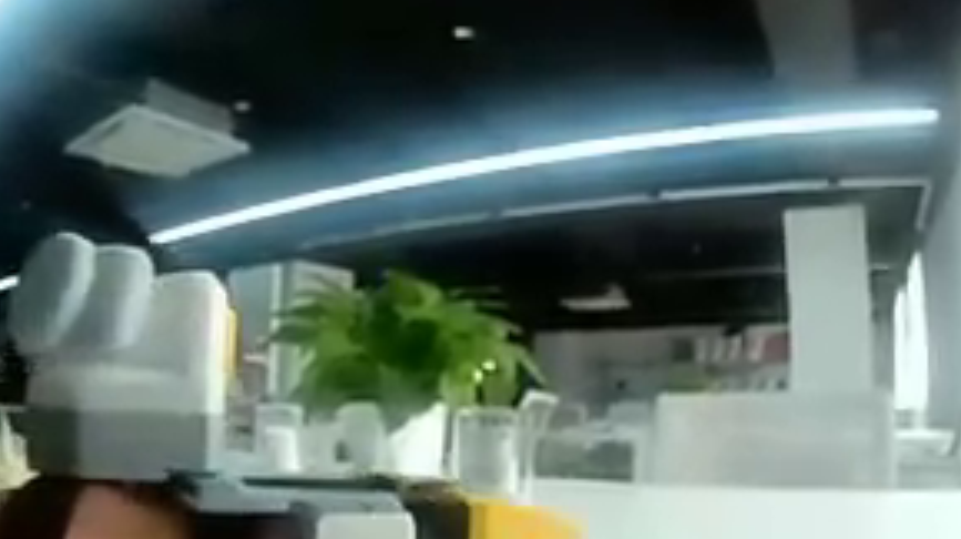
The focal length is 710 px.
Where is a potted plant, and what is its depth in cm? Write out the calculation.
Location: (397, 347)
Endpoints: (336, 417), (461, 297)
Span in pixels = sqrt((461 - 336)^2 + (417 - 297)^2) = 173 px
Actual span ≈ 24.4 cm
Distance = focal length * actual span / span in pixels = 710 * 24.4 / 173 = 100.1 cm
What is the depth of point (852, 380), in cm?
445.5
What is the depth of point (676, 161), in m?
4.246
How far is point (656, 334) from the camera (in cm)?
527.6
